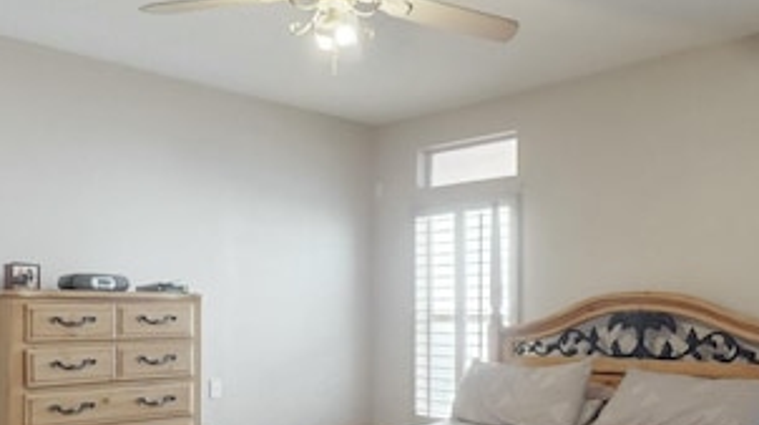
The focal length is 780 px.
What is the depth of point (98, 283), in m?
3.916
